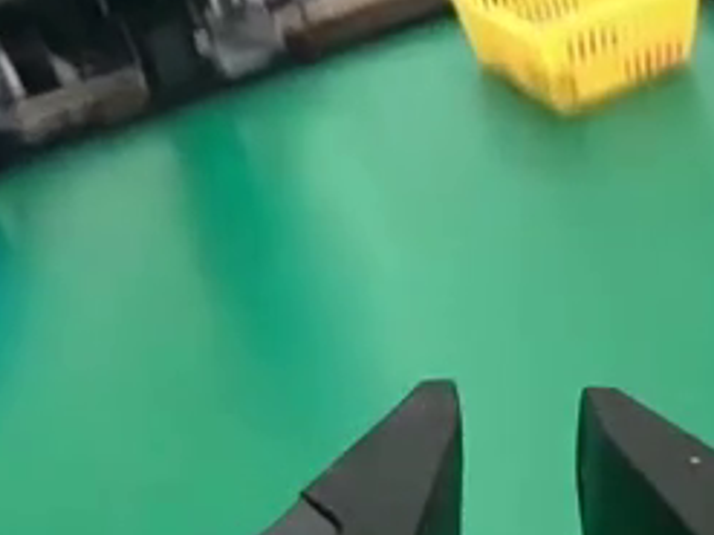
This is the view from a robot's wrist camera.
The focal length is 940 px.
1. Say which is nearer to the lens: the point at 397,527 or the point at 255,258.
The point at 397,527.
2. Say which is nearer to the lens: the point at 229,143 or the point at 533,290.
The point at 533,290.
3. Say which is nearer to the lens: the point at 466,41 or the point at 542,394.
The point at 542,394.
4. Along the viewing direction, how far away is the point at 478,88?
Approx. 0.521 m.
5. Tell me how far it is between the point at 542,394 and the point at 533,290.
Approx. 0.058 m.
